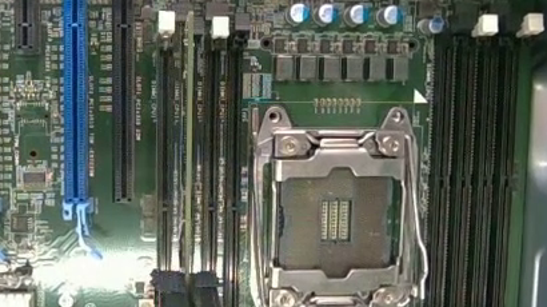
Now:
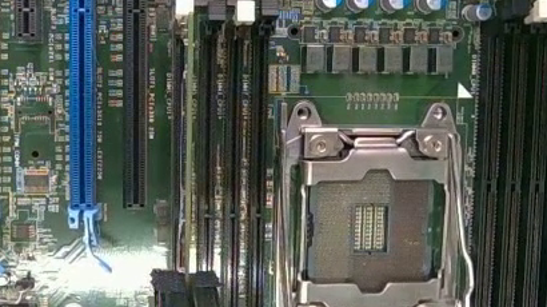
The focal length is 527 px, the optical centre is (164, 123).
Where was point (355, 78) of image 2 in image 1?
[321, 85]
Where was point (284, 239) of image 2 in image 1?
[258, 230]
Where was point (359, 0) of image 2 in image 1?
[324, 15]
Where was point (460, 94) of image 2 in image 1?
[416, 99]
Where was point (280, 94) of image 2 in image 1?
[254, 99]
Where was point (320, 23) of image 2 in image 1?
[290, 35]
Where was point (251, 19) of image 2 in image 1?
[226, 33]
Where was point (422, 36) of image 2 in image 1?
[381, 47]
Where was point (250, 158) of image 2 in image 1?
[226, 157]
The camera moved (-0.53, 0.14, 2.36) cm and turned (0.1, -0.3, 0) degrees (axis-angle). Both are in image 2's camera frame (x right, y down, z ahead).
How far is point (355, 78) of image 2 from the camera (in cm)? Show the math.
In image 1: (321, 85)
Lens distortion: small
Corrected for the turn = (321, 85) rotated by (-0.1, 0.3, 0) degrees = (324, 86)
Shift in x = 324 − 355 = -31 px
Pixels from centre = 324 − 164 = 160 px
Depth = (focal length × move right − pixels from centre × move ahead) / shift = (527 × (-0.53) − 160 × 2.36) / (-31) = (-279.31 − 377.6) / (-31) = -656.91 / (-31) = 21.2 cm
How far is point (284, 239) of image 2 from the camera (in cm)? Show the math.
In image 1: (258, 230)
Lens distortion: small
Corrected for the turn = (258, 230) rotated by (-0.1, 0.3, 0) degrees = (261, 231)
Shift in x = 261 − 284 = -23 px
Pixels from centre = 261 − 164 = 97 px
Depth = (focal length × move right − pixels from centre × move ahead) / shift = (527 × (-0.53) − 97 × 2.36) / (-23) = (-279.31 − 228.92) / (-23) = -508.23 / (-23) = 22.1 cm
